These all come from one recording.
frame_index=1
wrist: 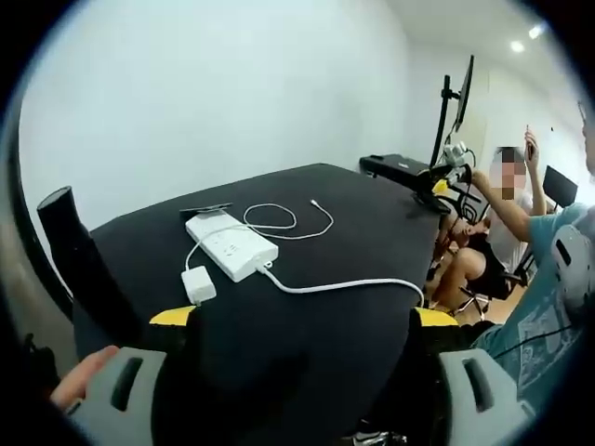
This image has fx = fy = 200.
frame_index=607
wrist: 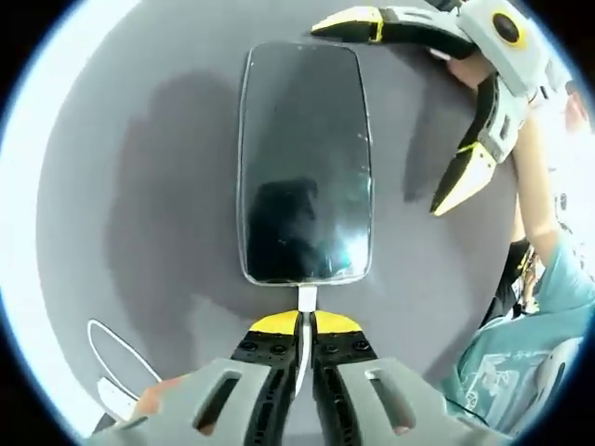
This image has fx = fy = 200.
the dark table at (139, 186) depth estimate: 3.9 inches.
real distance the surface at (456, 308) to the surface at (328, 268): 6.3 inches.
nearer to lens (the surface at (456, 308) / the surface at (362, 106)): The surface at (362, 106).
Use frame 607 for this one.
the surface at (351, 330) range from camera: 3.2 inches.
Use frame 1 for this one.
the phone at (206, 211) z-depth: 15.8 inches.
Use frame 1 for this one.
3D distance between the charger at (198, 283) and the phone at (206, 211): 7.9 inches.
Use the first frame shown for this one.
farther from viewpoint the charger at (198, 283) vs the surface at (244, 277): The surface at (244, 277).
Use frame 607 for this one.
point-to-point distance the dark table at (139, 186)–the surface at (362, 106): 6.3 inches.
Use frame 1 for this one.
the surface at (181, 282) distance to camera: 10.8 inches.
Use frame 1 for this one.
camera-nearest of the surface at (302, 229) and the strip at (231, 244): The strip at (231, 244).
